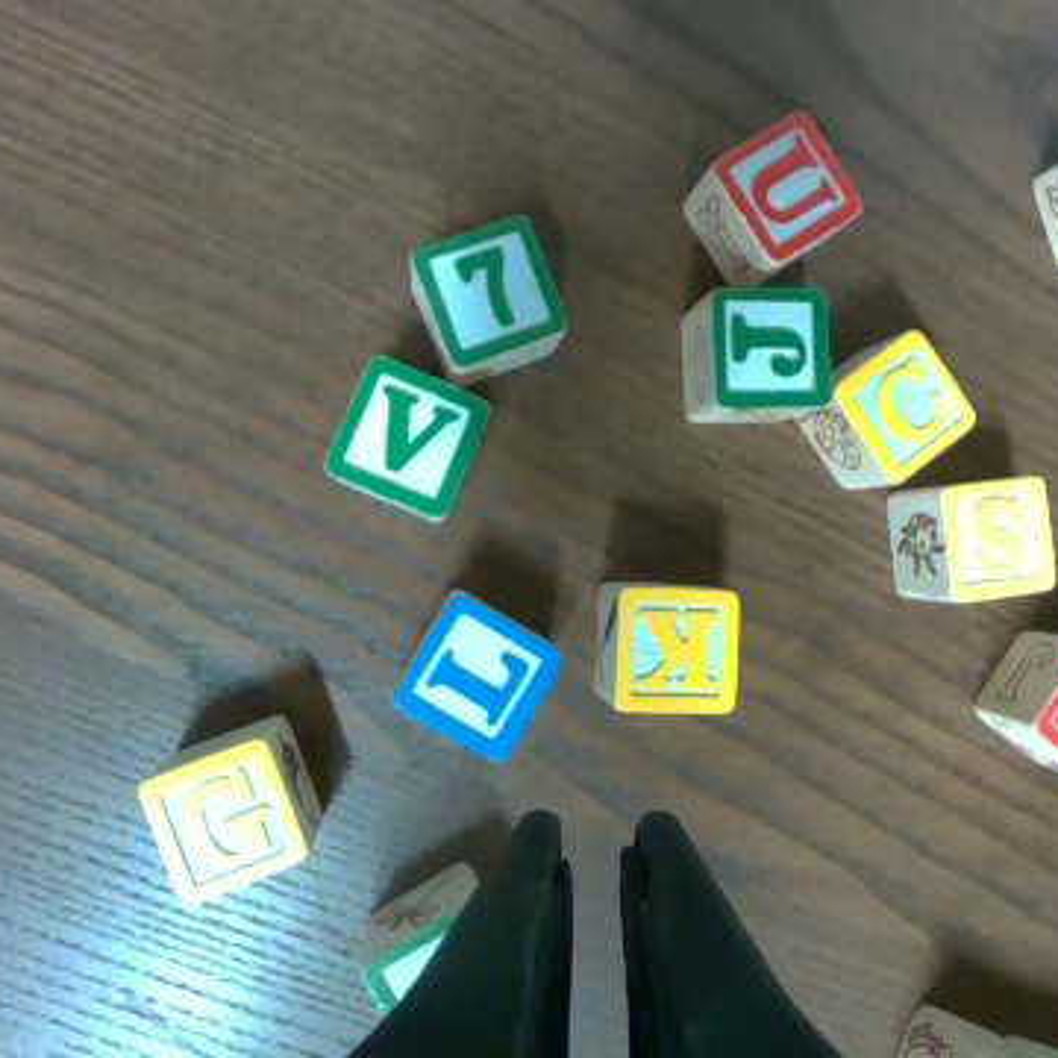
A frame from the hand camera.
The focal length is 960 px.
### How wide is the block seen at (774,201), for grasping purposes, in centimeters?
4

### How wide is the green-framed cube seen at (401,454), so I know how far to open the claw, in centimeters?
3

### Distance from the green-framed cube seen at (401,454) to the block seen at (774,201), in centimeters?
11

